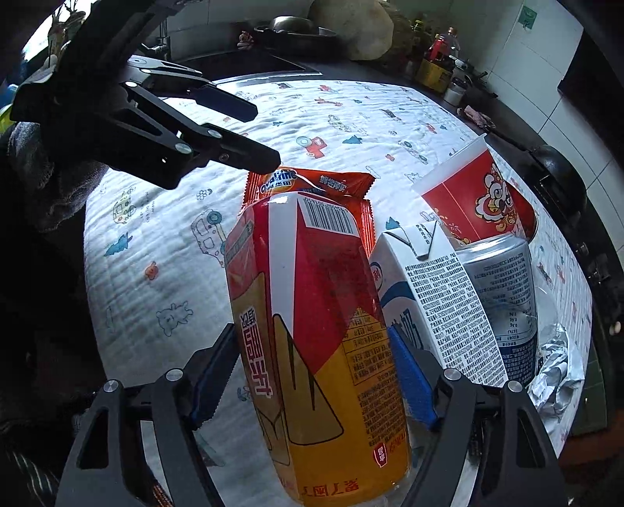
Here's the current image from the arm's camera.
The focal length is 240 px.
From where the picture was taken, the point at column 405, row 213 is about 22.2 cm away.
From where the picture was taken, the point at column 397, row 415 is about 8.4 cm away.
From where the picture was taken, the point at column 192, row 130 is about 8.5 cm away.
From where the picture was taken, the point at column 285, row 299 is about 8.5 cm away.
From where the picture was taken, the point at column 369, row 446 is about 7.0 cm away.
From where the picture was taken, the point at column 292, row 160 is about 23.2 cm away.
